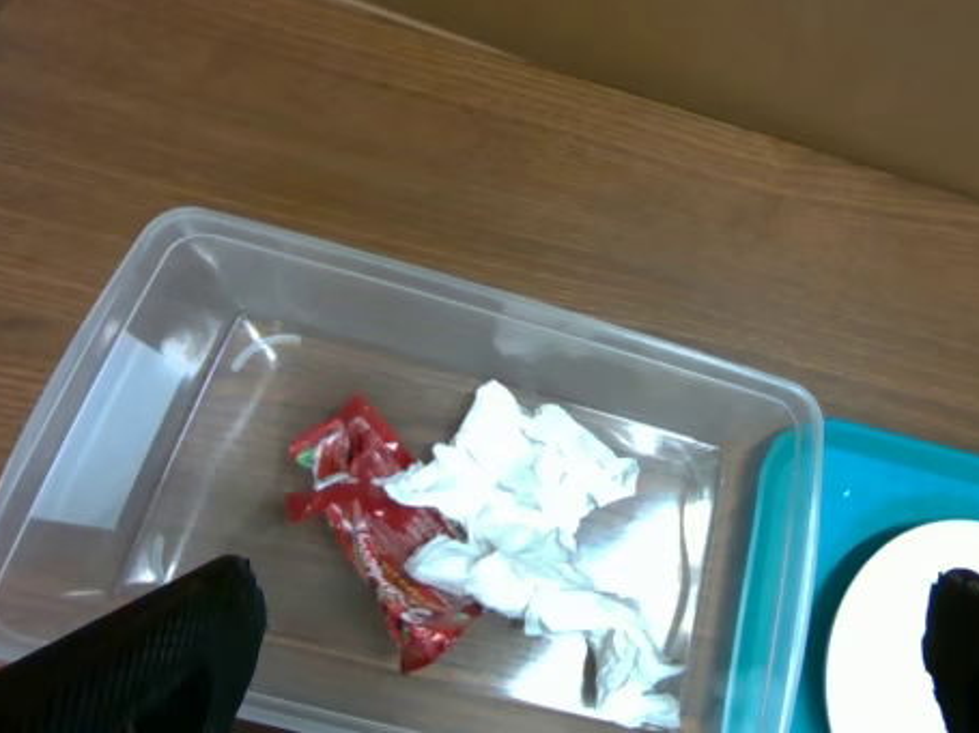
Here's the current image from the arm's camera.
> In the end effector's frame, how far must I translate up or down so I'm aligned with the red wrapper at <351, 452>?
You'd move 5.1 in down.
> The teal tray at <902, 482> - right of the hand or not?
yes
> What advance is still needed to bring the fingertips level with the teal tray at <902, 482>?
About 11.1 in.
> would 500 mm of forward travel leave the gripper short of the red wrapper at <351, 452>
no
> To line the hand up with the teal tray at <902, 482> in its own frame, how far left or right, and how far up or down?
It's 7.5 in to the right and 7.6 in down.
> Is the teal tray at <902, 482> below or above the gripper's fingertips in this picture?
In the picture, the teal tray at <902, 482> is above the gripper's fingertips.
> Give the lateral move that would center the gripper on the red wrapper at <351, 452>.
4.9 in to the left, more or less.
